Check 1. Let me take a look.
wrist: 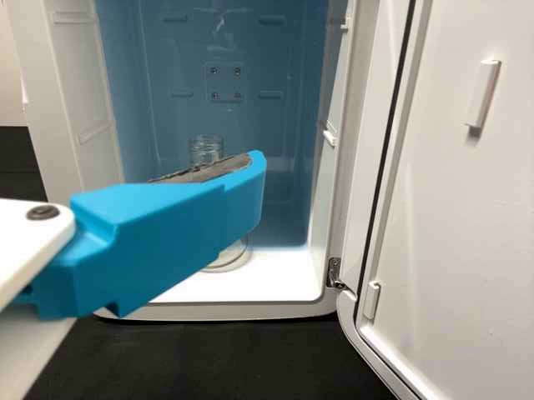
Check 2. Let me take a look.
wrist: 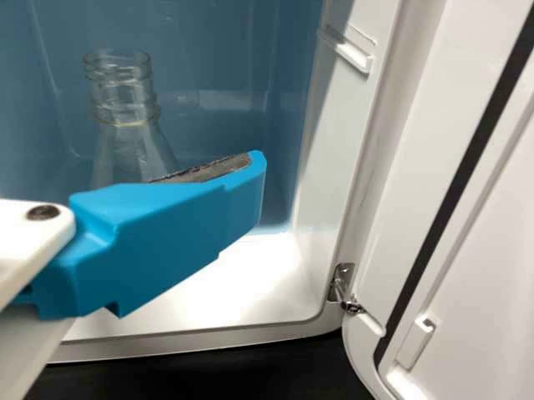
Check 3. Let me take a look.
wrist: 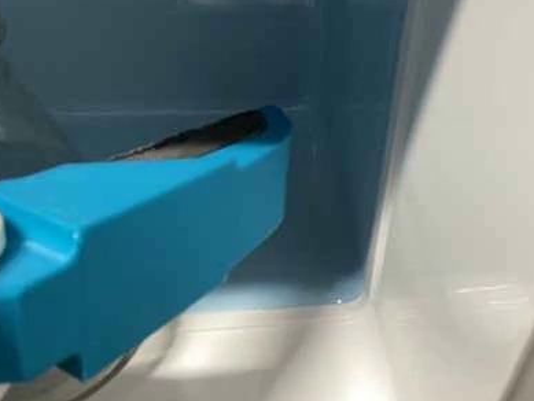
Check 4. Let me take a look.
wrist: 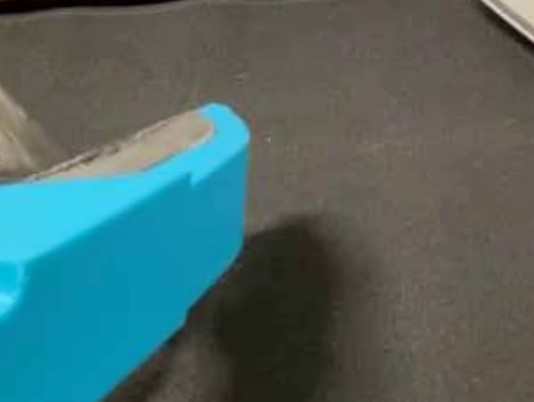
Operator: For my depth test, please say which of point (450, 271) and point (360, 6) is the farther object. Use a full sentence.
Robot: Of the two, point (450, 271) and point (360, 6), the farther is point (360, 6).
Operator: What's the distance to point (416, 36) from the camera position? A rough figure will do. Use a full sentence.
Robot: Relative to the camera, point (416, 36) sits at a depth of 281 mm.
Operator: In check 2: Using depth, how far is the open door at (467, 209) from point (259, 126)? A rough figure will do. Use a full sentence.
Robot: Measured in 3D, the distance from the open door at (467, 209) to point (259, 126) is 272 mm.
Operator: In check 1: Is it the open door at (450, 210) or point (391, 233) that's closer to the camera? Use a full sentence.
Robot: Comparing the open door at (450, 210) and point (391, 233), the smaller distance from the camera belongs to the open door at (450, 210).
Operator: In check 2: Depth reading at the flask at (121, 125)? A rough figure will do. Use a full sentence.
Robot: The estimated depth of the flask at (121, 125) from the camera is 204 mm.
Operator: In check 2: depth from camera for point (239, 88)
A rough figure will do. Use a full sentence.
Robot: The estimated depth of point (239, 88) from the camera is 356 mm.
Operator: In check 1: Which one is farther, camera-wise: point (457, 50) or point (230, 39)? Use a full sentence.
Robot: Looking at point (457, 50) and point (230, 39), the one further back is point (230, 39).
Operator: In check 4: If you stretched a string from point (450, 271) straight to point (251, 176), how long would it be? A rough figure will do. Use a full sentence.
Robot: distance from point (450, 271) to point (251, 176) is roughly 70 mm
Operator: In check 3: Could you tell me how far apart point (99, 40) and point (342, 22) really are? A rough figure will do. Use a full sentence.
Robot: distance from point (99, 40) to point (342, 22) is roughly 121 mm
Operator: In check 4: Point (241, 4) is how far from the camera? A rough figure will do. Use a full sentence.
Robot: Point (241, 4) sits 320 mm from the camera.
